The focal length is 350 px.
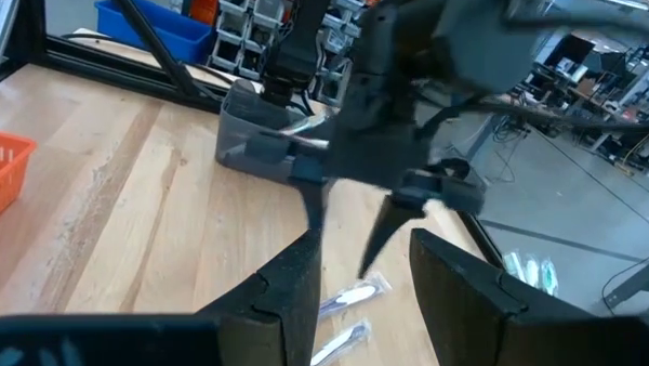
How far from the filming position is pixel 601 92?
4.920 metres

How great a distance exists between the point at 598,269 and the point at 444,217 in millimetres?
2884

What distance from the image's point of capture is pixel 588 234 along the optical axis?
10.241ft

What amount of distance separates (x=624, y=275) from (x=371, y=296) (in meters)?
3.371

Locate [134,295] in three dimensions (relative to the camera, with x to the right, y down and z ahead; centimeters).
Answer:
(-16.6, 9.8, 30.6)

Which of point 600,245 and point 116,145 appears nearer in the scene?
point 116,145

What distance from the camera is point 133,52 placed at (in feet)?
2.073

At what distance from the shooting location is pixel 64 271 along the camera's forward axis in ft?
0.980

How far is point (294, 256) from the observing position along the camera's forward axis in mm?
83

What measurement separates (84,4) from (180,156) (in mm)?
2962

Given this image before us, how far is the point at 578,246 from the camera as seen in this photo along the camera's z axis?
284.0 cm

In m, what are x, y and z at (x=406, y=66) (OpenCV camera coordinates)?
(0.052, -0.074, 0.220)

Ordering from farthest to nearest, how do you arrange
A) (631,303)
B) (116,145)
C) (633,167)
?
(633,167) → (631,303) → (116,145)

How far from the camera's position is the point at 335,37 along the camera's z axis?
6.902 feet

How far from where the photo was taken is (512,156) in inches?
160.30

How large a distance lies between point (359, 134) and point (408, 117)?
0.037 meters

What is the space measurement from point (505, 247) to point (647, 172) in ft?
15.779

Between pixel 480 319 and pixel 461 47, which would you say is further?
pixel 461 47

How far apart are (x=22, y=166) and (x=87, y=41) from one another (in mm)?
405

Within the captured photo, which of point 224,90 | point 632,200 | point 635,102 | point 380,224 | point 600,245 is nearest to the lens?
point 380,224

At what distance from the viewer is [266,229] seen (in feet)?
1.418

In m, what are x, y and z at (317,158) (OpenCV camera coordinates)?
(-0.005, -0.018, 0.264)
